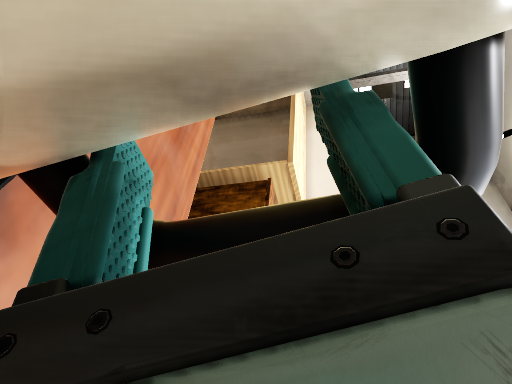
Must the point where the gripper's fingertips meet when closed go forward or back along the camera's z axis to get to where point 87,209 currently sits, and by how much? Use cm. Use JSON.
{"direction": "back", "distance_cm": 4.4}

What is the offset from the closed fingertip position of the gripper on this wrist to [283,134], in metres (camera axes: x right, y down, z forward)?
(0.202, -0.370, 2.464)

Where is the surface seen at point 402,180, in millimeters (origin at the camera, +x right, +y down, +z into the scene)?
(33, -3, 84)

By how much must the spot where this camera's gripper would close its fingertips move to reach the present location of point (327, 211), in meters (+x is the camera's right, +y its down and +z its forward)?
(0.038, 0.034, -0.017)

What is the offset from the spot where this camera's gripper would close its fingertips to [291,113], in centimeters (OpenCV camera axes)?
(20.5, -39.7, 189.7)

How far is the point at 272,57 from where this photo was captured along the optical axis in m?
0.067

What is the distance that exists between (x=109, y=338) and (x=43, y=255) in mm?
46

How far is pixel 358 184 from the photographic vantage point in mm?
91

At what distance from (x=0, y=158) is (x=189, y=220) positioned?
0.247 feet

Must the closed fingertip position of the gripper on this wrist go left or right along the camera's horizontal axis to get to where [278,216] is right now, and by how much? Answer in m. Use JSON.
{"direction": "right", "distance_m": 0.021}

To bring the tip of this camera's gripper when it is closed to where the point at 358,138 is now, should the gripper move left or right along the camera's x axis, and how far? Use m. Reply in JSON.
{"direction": "right", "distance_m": 0.040}

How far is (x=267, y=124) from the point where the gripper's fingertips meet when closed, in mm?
2648

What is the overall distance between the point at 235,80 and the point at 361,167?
39 mm

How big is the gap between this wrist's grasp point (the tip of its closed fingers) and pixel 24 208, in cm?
12.0

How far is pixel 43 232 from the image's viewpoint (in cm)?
20.5

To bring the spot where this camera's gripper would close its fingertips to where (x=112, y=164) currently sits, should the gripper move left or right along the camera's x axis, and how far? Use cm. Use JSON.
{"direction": "left", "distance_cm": 3.4}

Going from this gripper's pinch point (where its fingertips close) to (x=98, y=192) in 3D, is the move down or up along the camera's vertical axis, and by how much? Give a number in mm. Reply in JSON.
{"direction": "down", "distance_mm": 27}

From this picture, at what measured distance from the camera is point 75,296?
0.231 feet

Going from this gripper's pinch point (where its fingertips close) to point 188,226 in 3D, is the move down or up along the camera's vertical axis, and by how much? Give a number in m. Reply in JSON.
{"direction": "down", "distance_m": 0.041}

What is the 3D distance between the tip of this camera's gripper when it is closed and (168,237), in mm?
50
